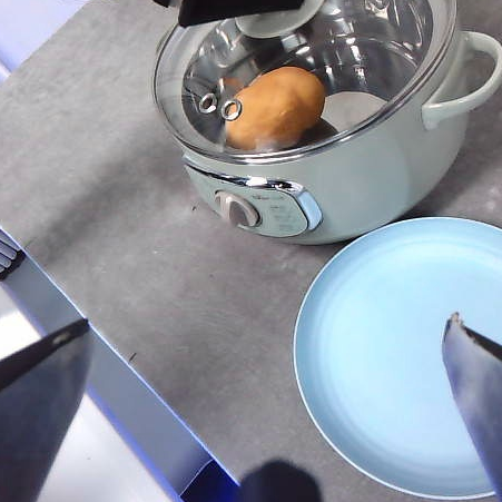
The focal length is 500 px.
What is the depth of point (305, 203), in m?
0.36
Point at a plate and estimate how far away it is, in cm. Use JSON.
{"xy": [376, 308], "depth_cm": 40.0}
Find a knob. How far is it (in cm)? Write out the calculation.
Location: (237, 212)
Edge pixels: (215, 198), (258, 223)
Apparent span = √((258 - 215)² + (223 - 198)²) = 50 px
Real span ≈ 4.0 cm
Depth = focal length × real span / apparent span = 500 × 4.0 / 50 = 40.0 cm
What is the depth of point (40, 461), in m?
0.10
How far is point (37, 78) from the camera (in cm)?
75.7
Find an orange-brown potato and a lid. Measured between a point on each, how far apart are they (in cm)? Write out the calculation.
Orange-brown potato: at (282, 102), depth ≈ 40.8 cm
Lid: at (379, 36), depth ≈ 44.6 cm
Gap across the image ≈ 11.1 cm
Depth gap = 44.6 - 40.8 = 3.8 cm
Distance = √(gap across the image² + depth gap²) = √(11.1² + 3.8²) = 11.7 cm
